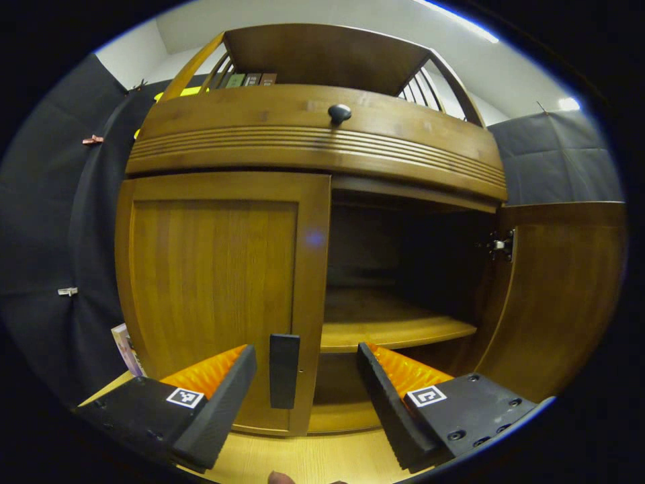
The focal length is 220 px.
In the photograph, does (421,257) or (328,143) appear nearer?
(328,143)

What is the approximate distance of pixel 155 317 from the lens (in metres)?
0.206

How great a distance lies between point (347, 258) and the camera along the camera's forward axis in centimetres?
60.5

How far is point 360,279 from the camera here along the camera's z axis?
24.00 inches

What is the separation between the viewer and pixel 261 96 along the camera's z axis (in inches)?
8.40

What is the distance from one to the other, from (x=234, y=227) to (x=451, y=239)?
391 millimetres

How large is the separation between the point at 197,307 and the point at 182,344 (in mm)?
78

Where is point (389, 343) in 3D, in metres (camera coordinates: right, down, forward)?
(0.094, 0.156, 0.254)

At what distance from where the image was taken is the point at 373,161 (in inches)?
8.79

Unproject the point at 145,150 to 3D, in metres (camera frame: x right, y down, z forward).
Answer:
(-0.234, -0.144, 0.189)

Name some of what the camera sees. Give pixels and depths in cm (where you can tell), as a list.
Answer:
- bare shelf (394, 329): 29.9 cm
- wooden shoe cabinet (313, 141): 21.8 cm
- book (123, 343)
- round knob (339, 112): 20.3 cm

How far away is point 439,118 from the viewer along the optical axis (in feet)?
0.768

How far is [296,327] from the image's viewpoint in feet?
0.755

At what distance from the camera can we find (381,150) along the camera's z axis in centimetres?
22.5

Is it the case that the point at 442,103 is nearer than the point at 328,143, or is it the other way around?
the point at 328,143

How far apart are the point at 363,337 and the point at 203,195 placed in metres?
0.293

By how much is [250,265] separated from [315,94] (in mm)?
262
